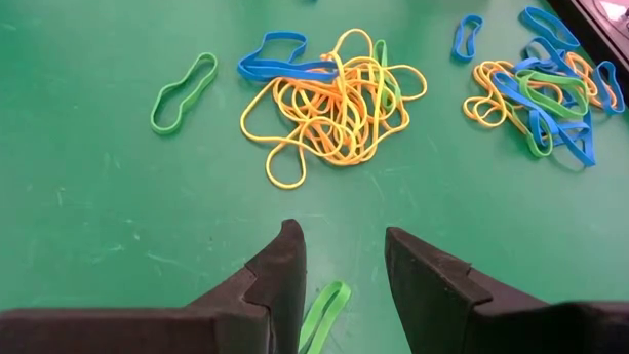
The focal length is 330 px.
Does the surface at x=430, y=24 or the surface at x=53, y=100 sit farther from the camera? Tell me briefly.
The more distant is the surface at x=430, y=24.
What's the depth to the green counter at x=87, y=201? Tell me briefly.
19.3 cm.
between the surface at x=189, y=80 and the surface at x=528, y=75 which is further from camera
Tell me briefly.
Probably the surface at x=528, y=75.
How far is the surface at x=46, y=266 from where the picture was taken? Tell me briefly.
17.3 cm, roughly.
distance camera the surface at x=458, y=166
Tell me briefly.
Its depth is about 25.9 cm.
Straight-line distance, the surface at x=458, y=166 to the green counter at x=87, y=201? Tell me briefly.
That's roughly 25.4 cm.
